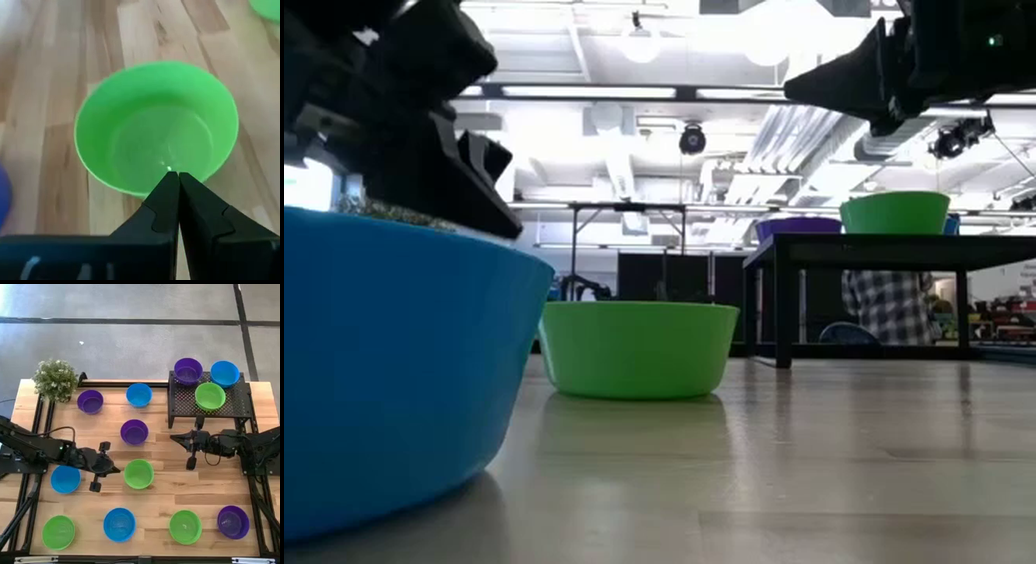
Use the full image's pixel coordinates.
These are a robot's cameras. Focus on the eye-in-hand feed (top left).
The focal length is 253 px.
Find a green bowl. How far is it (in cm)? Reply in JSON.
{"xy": [157, 127], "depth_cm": 22.3}
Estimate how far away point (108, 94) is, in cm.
20.7
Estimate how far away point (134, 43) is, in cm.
29.6
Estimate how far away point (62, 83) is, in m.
0.273
